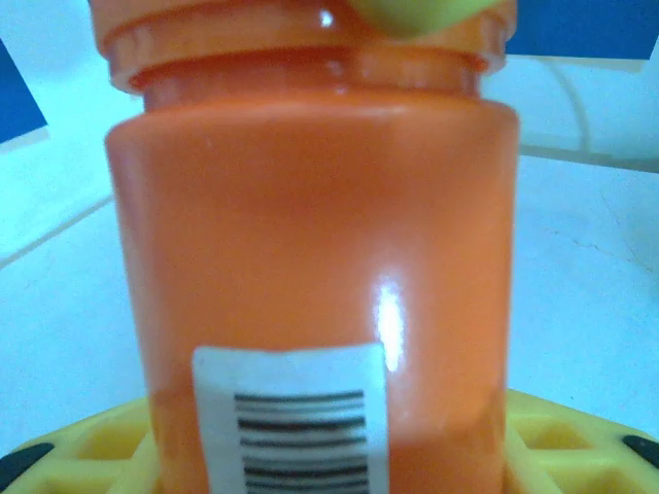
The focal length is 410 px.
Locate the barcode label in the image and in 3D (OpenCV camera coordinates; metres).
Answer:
(300, 417), at (-0.004, 0.021, 0.049)

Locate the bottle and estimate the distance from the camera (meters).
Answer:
(309,237), 0.045 meters

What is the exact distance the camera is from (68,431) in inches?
2.55

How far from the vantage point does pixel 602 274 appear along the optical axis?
1.318ft

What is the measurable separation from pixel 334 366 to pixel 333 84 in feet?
0.106

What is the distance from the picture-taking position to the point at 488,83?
62.4cm

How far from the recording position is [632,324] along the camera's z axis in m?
0.352

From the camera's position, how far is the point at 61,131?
1.785 feet

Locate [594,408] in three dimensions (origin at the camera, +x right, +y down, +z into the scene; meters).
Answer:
(0.197, 0.120, 0.298)

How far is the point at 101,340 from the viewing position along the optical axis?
0.395 metres

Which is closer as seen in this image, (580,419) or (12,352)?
(580,419)

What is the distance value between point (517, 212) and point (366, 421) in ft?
1.654

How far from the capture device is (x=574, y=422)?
0.065m

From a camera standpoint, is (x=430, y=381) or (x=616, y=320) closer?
(x=430, y=381)

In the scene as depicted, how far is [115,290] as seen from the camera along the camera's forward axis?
0.450m

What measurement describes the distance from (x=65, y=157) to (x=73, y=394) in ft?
1.170

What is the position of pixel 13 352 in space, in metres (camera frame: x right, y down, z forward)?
(-0.309, 0.104, 0.392)

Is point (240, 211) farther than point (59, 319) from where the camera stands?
No
